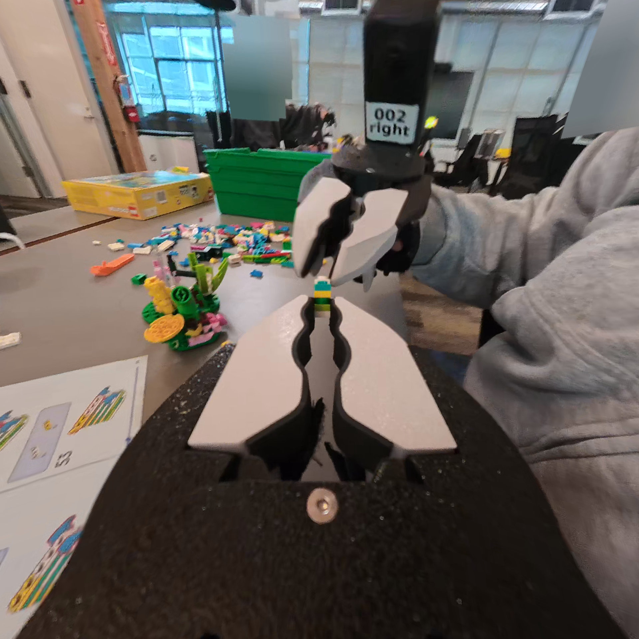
Q: 9.3 m — is pixel (92, 168) closer than that to the camera?
A: Yes.
Q: Of the two, pixel (587, 233) and pixel (518, 198), which one is farther back? Answer in a sentence.
A: Of pixel (587, 233) and pixel (518, 198), the one sitting further away is pixel (518, 198).
Q: Q: distance between pixel (587, 233) and pixel (460, 312) in metres? Roughly is fine. Answer in a sentence.
A: The direct distance between pixel (587, 233) and pixel (460, 312) works out to 1.7 m.
Q: At what distance from the camera does pixel (1, 43) appear in metres? Roughly is fine. Answer in a sentence.
A: Pixel (1, 43) sits 2.8 m from the camera.
Q: What's the depth of pixel (460, 312) in this frame in metres? Roughly is fine. Answer in a sentence.
A: Pixel (460, 312) lies at roughly 1.7 m from the camera.
Q: How far apart, point to point, are pixel (1, 43) and pixel (518, 198) in metres? Roughly is fine. Answer in a sentence.
A: The distance separating pixel (1, 43) and pixel (518, 198) is roughly 5.4 m.
Q: How do pixel (378, 590) and pixel (384, 368) compare, which is closer to the camera? Answer in a sentence.
A: Between pixel (384, 368) and pixel (378, 590), the nearer to the camera turns out to be pixel (378, 590).
